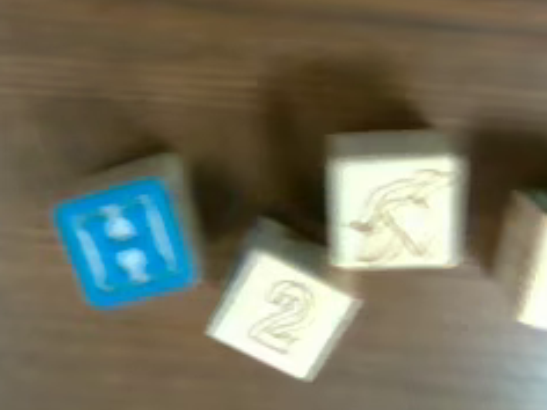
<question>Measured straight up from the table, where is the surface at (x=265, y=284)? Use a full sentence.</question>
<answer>Relative to the table, the height of the surface at (x=265, y=284) is 2.1 centimeters.</answer>
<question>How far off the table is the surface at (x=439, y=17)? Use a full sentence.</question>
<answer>Relative to the table, the height of the surface at (x=439, y=17) is 0.0 centimeters.</answer>
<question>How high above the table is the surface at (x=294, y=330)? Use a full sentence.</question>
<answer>The surface at (x=294, y=330) is 2.2 centimeters above the table.</answer>
